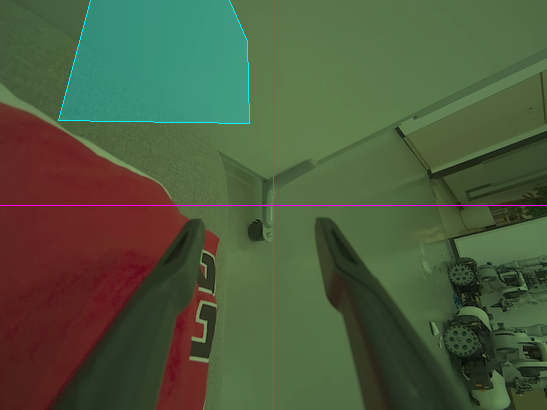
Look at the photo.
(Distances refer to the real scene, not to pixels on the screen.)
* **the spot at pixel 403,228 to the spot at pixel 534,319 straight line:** 180cm
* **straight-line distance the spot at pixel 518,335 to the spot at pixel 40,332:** 291cm
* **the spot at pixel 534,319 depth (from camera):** 278cm
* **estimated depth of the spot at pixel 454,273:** 291cm
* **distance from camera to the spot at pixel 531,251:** 304cm
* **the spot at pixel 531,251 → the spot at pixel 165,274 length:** 402cm
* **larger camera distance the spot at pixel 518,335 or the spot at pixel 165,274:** the spot at pixel 518,335
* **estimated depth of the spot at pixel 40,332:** 12cm
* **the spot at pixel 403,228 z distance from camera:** 227cm
